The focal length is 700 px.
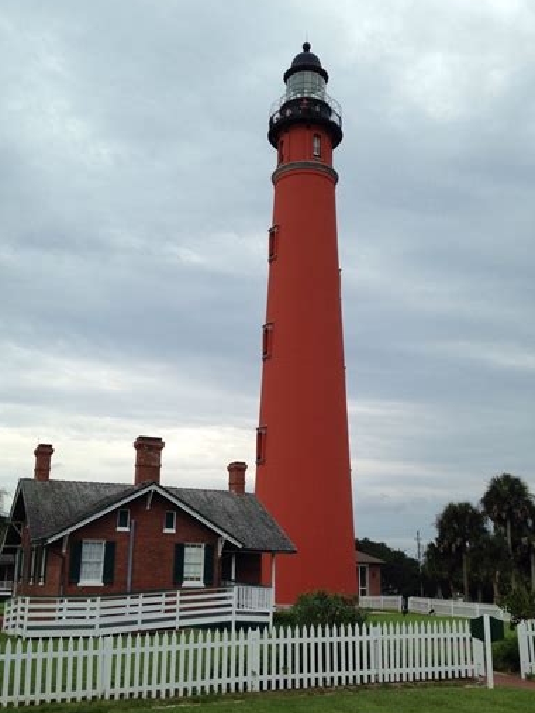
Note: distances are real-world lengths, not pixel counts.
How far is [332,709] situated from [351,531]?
18.4 meters

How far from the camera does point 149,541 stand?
25022 mm

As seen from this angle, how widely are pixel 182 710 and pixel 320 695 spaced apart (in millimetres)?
2884

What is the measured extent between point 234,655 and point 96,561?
12.6m

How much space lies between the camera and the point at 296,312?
1185 inches

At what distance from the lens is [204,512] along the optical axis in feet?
92.2

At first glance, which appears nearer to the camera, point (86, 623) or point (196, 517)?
point (86, 623)

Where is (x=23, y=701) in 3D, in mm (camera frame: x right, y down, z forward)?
(-3986, 5616, 11188)

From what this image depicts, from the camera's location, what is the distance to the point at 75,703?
11.3m

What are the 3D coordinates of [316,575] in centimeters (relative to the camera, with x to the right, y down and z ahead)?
(197, 889, 2811)

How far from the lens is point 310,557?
28.4 metres

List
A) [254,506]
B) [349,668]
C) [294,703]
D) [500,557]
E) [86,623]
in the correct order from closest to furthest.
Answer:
1. [294,703]
2. [349,668]
3. [86,623]
4. [254,506]
5. [500,557]

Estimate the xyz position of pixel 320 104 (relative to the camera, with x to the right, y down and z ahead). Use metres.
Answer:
(2.45, -11.68, 33.11)

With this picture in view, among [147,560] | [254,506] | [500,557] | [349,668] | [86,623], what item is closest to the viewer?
[349,668]

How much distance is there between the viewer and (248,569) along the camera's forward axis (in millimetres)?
28091

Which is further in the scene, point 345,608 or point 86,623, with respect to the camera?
point 86,623

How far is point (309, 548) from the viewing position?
28480 millimetres

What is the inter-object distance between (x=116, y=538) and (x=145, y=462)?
3.07m

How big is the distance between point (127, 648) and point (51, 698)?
4.65ft

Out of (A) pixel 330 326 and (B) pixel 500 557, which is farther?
(B) pixel 500 557

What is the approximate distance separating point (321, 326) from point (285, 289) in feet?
7.62

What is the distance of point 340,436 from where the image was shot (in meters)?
29.6

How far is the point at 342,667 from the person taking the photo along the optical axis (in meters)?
13.4
